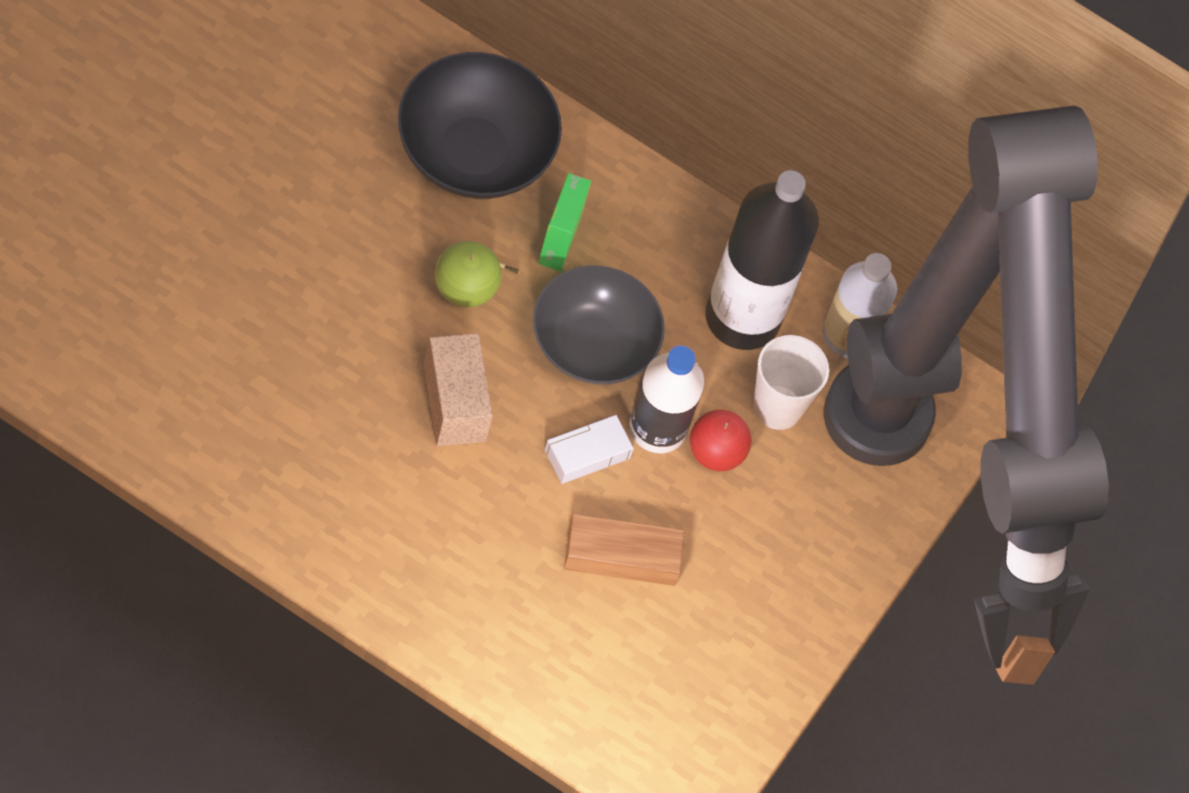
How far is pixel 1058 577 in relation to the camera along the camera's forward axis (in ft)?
15.467

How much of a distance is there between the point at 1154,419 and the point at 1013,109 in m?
0.795

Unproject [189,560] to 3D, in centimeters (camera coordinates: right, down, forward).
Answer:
(-51.1, 20.6, 586.3)

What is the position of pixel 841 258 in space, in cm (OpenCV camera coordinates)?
(31.6, -17.7, 596.5)

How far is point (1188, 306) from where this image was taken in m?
6.230

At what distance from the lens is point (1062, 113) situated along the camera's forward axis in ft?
14.972

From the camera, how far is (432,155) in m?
5.306

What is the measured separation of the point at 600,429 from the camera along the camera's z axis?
202.97 inches

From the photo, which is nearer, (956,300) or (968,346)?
(956,300)

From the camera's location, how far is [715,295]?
17.090ft

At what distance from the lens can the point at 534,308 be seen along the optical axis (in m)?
5.190

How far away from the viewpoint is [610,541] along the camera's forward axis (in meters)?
5.085

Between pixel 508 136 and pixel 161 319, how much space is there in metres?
0.466

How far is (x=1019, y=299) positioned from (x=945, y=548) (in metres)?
1.470

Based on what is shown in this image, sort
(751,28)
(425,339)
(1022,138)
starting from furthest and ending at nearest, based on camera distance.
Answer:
(751,28) > (425,339) > (1022,138)

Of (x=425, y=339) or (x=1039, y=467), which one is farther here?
(x=425, y=339)

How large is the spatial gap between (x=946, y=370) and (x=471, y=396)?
520mm
